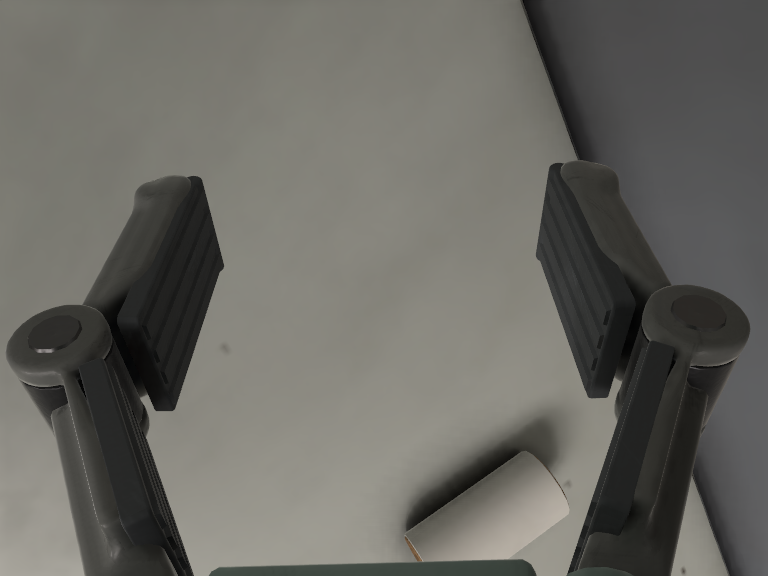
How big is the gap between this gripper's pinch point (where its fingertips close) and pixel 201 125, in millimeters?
215

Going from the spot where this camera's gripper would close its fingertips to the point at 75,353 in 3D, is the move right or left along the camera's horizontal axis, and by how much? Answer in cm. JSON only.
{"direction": "left", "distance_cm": 4.5}

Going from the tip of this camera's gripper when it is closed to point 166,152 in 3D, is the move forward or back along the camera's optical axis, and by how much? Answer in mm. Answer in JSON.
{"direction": "forward", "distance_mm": 179}

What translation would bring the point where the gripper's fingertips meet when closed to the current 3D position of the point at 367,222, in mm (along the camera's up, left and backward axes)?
(26, 8, -223)

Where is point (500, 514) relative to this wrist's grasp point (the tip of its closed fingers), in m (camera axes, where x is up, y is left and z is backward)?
(-0.146, -0.071, -0.248)

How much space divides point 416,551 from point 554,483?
93mm

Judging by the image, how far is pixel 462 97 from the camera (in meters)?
0.364

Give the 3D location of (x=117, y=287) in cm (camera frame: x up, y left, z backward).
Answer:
(0.0, 4.5, -10.7)

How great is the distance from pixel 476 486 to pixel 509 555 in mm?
44

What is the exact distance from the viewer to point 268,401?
360 mm

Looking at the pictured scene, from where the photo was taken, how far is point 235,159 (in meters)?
0.327

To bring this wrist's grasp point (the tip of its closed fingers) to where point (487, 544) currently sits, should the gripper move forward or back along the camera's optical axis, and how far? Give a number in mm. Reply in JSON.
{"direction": "forward", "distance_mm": 243}

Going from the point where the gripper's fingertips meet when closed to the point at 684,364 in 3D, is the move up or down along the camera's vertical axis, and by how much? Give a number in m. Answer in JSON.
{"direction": "down", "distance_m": 0.021}

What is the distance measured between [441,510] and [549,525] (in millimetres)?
67

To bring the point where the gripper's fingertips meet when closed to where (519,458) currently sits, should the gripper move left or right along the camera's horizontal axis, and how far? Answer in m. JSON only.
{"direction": "right", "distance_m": 0.088}

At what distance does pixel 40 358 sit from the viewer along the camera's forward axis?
9.5 cm

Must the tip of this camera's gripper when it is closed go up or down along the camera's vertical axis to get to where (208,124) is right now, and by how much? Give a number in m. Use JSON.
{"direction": "up", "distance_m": 0.071}

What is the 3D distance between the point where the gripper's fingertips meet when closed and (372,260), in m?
0.229

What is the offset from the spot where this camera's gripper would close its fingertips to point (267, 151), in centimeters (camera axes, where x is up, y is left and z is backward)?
(6.0, 5.9, -19.6)

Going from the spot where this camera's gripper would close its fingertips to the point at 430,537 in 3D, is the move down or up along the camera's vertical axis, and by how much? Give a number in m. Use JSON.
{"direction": "down", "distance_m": 0.160}
